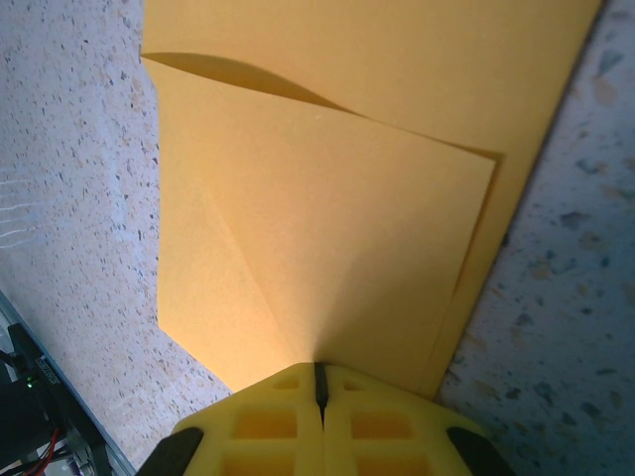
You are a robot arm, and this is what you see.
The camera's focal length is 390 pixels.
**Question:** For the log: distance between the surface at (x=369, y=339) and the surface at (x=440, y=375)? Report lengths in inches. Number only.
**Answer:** 0.6

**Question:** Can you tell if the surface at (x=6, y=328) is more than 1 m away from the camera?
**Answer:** nope

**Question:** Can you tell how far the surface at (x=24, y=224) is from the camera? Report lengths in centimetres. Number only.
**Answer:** 25.7

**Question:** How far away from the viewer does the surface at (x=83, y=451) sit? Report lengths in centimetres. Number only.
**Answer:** 30.7

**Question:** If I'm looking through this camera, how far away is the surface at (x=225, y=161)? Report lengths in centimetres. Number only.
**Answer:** 9.3

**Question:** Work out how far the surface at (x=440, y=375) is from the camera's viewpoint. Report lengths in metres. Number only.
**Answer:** 0.071

